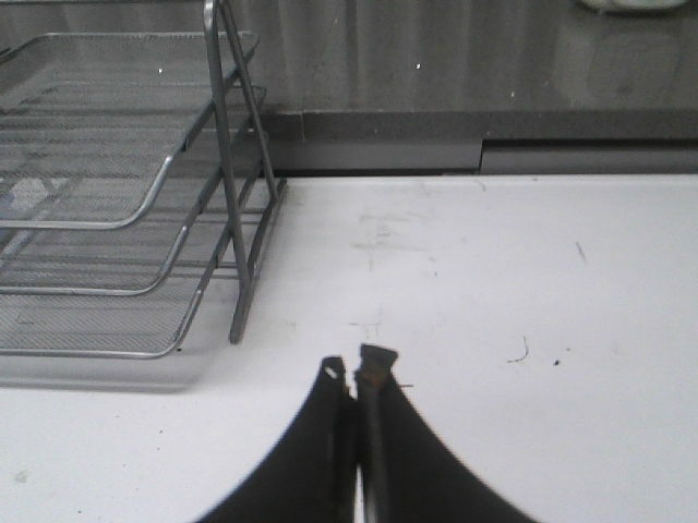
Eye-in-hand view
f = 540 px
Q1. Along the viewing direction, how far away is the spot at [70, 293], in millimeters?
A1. 389 mm.

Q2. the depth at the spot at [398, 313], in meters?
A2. I'd estimate 0.504 m.

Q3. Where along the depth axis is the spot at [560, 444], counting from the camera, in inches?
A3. Somewhere near 15.4 in.

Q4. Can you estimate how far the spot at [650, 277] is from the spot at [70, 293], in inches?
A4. About 20.4 in apart.

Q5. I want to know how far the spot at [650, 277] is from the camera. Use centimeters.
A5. The camera is 53.3 cm from the spot at [650, 277].

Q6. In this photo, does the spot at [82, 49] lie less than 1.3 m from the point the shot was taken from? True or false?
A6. true

